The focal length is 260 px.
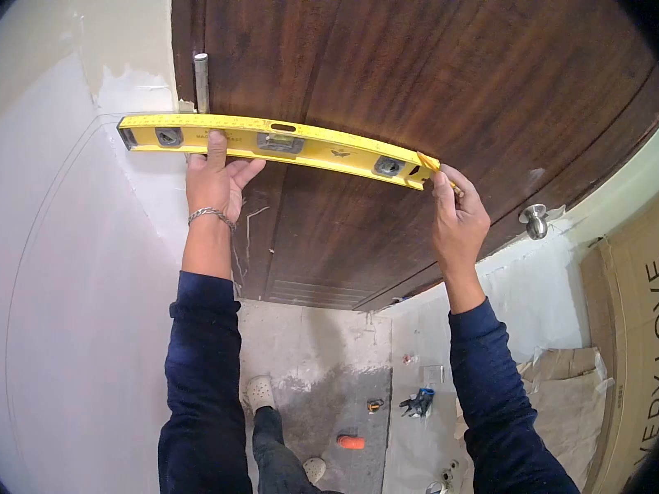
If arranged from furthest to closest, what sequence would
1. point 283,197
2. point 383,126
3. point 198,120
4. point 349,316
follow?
1. point 349,316
2. point 283,197
3. point 383,126
4. point 198,120

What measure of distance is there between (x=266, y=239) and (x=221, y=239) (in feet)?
1.019

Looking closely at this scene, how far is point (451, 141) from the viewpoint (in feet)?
0.999

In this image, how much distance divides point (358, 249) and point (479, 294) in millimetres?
370

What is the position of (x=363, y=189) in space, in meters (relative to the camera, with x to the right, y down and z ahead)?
(0.057, -0.095, 0.414)

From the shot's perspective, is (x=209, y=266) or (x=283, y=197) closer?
(x=209, y=266)

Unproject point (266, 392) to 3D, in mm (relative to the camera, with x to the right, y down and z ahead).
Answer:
(-287, 678, 1019)

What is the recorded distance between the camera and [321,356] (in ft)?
3.930

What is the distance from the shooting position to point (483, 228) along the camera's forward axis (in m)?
0.258

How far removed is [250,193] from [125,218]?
10.54 inches

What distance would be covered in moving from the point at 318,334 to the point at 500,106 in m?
1.226

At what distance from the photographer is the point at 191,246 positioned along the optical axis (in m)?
0.257

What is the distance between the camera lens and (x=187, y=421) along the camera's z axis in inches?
8.08

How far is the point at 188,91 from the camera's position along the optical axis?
0.730ft

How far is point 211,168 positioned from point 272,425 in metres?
0.981

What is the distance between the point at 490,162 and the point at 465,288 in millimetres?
210

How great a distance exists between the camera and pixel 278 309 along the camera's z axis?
48.41 inches

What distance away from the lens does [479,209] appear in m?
0.256

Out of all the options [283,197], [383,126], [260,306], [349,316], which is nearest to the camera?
[383,126]

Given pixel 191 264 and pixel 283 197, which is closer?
pixel 191 264

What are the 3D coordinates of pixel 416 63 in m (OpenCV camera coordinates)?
(0.095, -0.193, 0.206)

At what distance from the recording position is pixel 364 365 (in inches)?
48.61
